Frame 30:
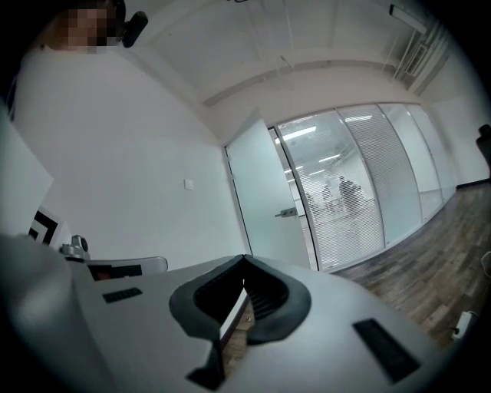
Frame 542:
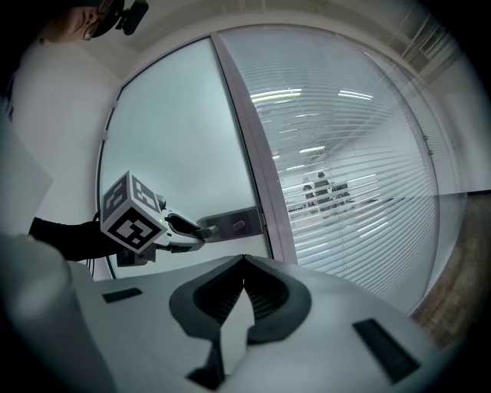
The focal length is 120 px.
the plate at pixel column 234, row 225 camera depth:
29 cm
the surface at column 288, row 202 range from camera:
28 cm
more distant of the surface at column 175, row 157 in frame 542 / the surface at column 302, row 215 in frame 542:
the surface at column 175, row 157 in frame 542
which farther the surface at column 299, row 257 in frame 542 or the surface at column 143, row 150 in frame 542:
the surface at column 143, row 150 in frame 542
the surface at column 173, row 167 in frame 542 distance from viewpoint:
34 cm
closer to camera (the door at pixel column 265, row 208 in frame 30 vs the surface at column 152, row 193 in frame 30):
the surface at column 152, row 193 in frame 30
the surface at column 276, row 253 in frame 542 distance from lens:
26 cm
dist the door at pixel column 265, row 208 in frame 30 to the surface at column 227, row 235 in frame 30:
53 cm
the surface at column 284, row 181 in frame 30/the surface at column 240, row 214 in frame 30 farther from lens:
the surface at column 240, row 214 in frame 30
